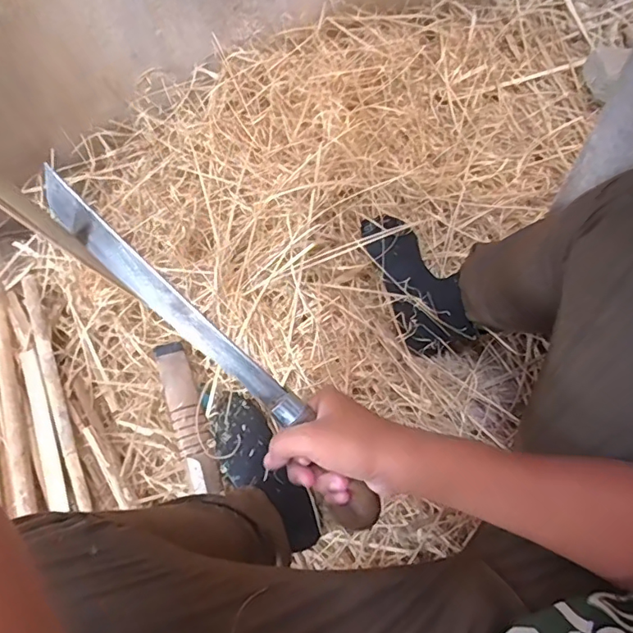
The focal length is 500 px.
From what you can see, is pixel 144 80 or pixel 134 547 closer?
pixel 134 547

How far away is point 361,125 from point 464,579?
704 mm

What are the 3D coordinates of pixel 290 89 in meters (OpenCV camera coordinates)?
(-0.043, -0.386, 0.841)

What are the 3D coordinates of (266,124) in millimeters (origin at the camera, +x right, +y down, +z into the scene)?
(-83, -327, 843)

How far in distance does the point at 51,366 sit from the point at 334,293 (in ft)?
1.483

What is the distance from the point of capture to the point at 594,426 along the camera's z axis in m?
0.398

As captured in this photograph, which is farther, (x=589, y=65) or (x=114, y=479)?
(x=589, y=65)

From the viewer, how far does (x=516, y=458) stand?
36.2 centimetres

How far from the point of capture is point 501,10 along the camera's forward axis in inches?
40.54

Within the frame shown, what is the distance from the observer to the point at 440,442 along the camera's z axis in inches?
14.52

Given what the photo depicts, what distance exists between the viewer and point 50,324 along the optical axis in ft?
2.713

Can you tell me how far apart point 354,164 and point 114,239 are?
50.0 cm

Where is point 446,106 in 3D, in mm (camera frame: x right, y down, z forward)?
(242, -391, 904)

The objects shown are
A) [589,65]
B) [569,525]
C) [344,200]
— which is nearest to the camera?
[569,525]

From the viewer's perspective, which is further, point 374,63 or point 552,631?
point 374,63

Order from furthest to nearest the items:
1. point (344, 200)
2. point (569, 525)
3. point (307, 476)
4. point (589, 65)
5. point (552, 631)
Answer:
point (589, 65) > point (344, 200) > point (307, 476) > point (569, 525) > point (552, 631)

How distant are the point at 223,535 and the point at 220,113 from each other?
0.656 m

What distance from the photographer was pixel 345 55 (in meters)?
0.862

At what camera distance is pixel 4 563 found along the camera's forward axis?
4.84 inches

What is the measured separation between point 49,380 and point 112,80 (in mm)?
491

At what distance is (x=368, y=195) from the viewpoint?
0.829 metres

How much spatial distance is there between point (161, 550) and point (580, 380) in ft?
1.163

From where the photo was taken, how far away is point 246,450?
0.710 metres
